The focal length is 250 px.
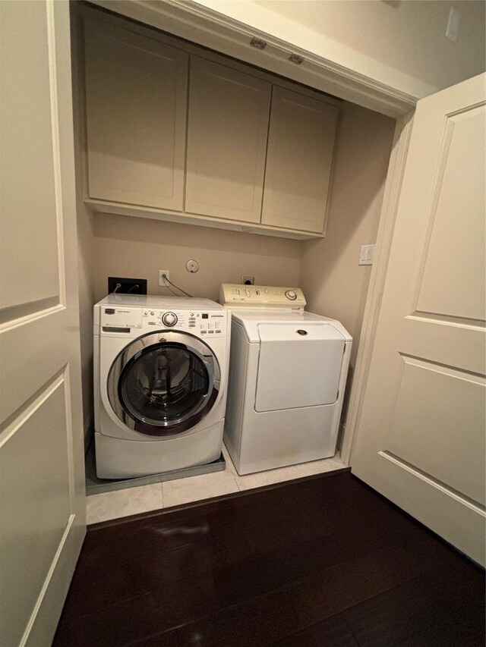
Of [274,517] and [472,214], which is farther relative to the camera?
[274,517]

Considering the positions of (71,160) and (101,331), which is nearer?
(71,160)

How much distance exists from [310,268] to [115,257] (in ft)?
4.85

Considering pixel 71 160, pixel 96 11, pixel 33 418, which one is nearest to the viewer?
pixel 33 418

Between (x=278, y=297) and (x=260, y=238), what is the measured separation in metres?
0.55

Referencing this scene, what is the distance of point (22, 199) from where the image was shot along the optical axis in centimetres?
52

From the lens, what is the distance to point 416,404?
4.04 ft

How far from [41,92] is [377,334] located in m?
1.55

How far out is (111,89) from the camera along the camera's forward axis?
1.29 m

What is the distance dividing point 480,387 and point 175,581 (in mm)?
1409

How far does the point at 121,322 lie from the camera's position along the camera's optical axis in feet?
3.79

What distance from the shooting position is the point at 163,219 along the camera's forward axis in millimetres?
1715

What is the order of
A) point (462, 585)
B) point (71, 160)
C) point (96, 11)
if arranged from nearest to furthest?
point (71, 160) < point (462, 585) < point (96, 11)

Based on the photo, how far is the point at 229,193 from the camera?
1.60 metres

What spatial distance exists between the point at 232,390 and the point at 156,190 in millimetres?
1259

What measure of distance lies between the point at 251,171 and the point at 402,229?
0.96 m

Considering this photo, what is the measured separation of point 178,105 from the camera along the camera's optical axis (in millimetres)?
1398

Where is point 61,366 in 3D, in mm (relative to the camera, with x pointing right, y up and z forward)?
(-527, -126, 734)

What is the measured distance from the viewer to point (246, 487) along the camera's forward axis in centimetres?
138

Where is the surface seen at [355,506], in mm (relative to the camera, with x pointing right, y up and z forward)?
(588, -961, 1324)

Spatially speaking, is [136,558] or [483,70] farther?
[483,70]

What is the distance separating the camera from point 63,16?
0.66 meters

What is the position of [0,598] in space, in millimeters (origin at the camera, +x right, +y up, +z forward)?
(-453, -515, 471)
